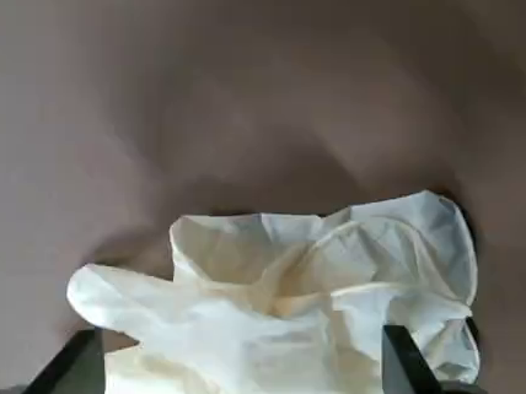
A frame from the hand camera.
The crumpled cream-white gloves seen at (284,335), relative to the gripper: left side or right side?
Right.
